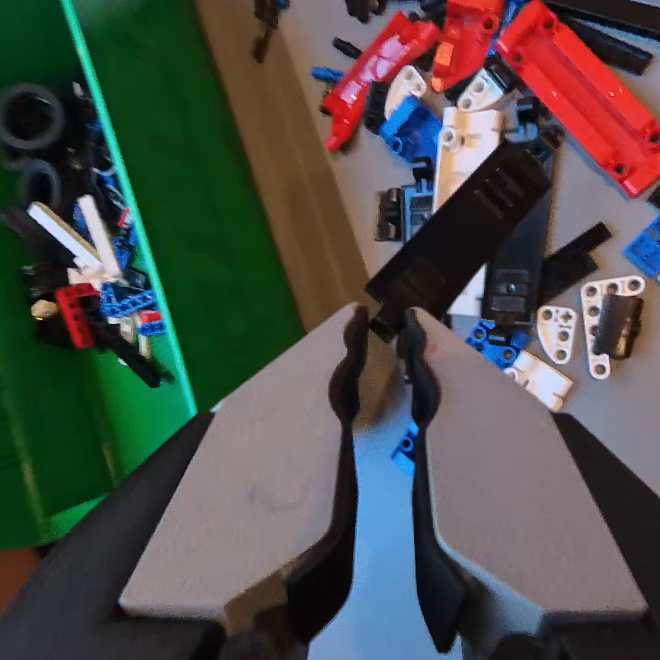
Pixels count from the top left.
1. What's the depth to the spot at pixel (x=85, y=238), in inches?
14.6in.
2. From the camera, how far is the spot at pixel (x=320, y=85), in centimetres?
28.3cm.
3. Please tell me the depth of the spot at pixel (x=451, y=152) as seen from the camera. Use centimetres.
23.5cm.
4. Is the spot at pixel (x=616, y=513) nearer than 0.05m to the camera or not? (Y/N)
N.
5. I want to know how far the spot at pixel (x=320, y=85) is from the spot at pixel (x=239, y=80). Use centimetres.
5.6cm.
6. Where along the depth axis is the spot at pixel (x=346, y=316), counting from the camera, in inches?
4.9in.
